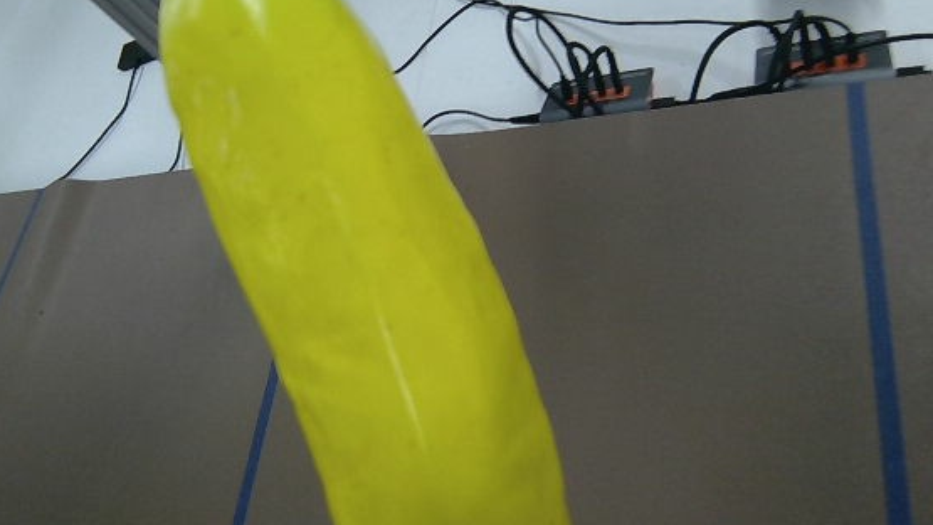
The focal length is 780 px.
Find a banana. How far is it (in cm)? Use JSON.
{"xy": [348, 231], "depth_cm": 11.4}
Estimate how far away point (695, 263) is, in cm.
48.0
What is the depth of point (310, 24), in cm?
11.9
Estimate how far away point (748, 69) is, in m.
0.637
